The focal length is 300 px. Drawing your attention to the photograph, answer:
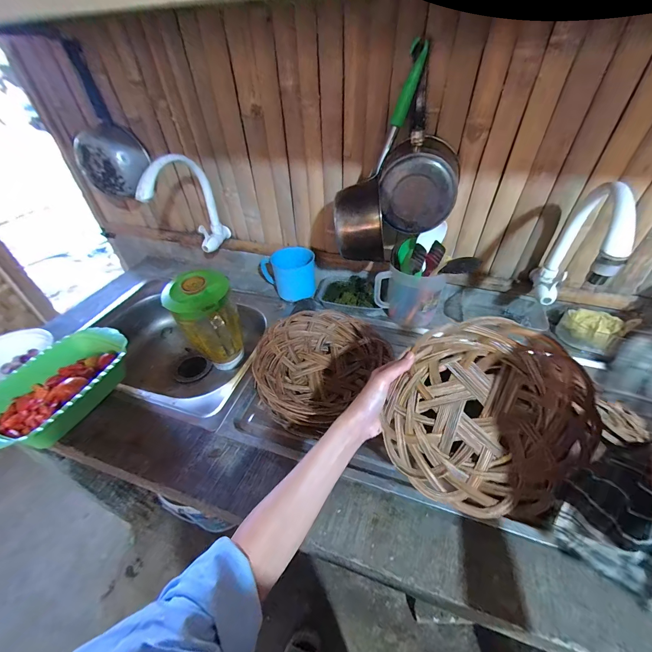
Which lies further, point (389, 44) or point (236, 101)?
point (236, 101)

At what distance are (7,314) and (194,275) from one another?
5.309 ft

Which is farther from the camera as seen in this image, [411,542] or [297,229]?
[297,229]

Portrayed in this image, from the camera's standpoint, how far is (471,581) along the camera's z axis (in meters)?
0.386

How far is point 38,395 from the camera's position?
0.571 metres

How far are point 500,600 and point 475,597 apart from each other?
0.028 metres

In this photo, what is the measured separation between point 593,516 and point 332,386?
1.187 ft

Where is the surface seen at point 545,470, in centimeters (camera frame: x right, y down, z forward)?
(26.5, 17.4, 36.4)

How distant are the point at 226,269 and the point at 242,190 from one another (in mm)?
284

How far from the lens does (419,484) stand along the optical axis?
0.386m

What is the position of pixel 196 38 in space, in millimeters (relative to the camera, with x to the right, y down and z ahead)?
(-255, -566, 593)

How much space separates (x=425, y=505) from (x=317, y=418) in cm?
20.7

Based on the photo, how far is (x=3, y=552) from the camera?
1.259m

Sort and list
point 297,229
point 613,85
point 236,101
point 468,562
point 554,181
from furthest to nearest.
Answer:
point 297,229
point 236,101
point 554,181
point 613,85
point 468,562

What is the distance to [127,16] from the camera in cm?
59.2

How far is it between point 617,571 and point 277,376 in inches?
18.89

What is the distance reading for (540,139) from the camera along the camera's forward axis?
0.532 meters

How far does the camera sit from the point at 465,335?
0.377 m

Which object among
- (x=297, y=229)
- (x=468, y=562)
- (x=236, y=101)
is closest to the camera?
(x=468, y=562)

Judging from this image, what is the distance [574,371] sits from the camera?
0.349 meters

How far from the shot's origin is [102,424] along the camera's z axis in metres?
0.562

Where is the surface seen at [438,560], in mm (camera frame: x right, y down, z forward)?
(150, 312, 400)
